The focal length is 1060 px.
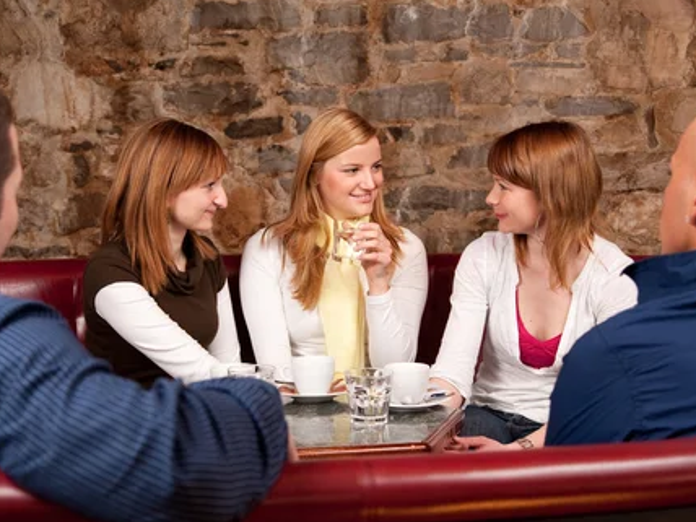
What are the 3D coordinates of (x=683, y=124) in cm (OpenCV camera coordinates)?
(136, -55, 431)

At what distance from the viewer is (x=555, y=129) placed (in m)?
3.23

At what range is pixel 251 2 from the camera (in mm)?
4505

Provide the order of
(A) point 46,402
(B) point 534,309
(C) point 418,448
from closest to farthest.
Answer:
(A) point 46,402 < (C) point 418,448 < (B) point 534,309

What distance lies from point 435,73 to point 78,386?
135 inches

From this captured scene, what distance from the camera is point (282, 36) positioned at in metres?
4.50

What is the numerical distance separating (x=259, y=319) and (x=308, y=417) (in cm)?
97

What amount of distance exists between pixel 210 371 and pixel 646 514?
1841 millimetres

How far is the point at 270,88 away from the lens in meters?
4.54

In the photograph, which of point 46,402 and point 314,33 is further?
point 314,33

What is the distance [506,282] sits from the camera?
3.23 metres

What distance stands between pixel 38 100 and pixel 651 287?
3.56 metres

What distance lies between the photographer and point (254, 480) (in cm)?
122

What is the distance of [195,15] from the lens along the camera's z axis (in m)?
4.55

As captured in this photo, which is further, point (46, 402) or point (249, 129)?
point (249, 129)

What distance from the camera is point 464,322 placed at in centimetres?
319

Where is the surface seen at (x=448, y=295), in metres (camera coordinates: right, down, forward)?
(0.38, 0.13, 4.01)

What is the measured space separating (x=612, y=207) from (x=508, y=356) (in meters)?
1.46

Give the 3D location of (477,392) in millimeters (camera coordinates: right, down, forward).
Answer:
(402, 410, 3290)

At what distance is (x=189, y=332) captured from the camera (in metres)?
3.31

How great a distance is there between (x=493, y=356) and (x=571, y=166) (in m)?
0.62

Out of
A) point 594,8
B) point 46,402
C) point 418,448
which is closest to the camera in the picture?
point 46,402
